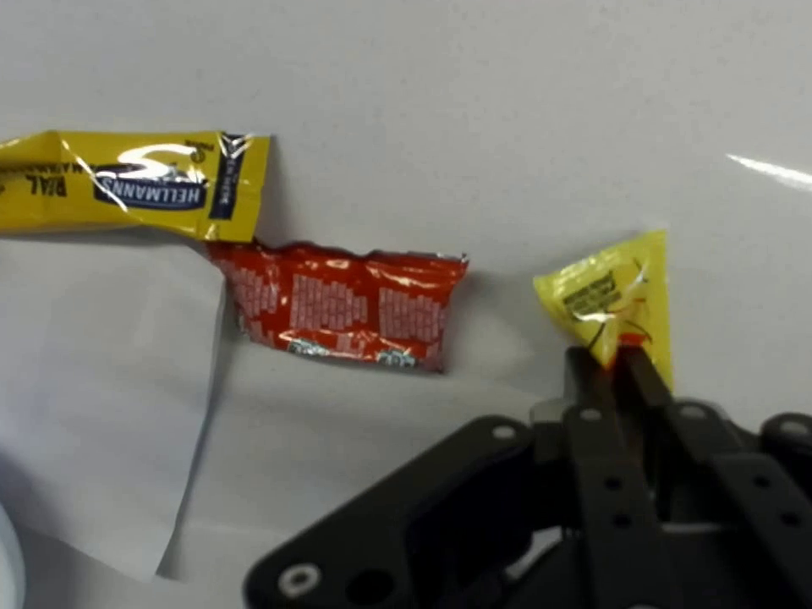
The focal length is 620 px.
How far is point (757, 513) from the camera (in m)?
0.090
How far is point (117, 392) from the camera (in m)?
0.185
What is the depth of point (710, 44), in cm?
14.4
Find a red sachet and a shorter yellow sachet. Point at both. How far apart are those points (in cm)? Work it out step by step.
Red sachet: pixel (334, 303), depth ≈ 16.1 cm
Shorter yellow sachet: pixel (605, 294), depth ≈ 15.5 cm
Gap in the image plane ≈ 6.9 cm
Depth gap = 16.1 - 15.5 = 0.6 cm
Distance = √(gap in the image plane² + depth gap²) = √(6.9² + 0.6²) = 6.9 cm
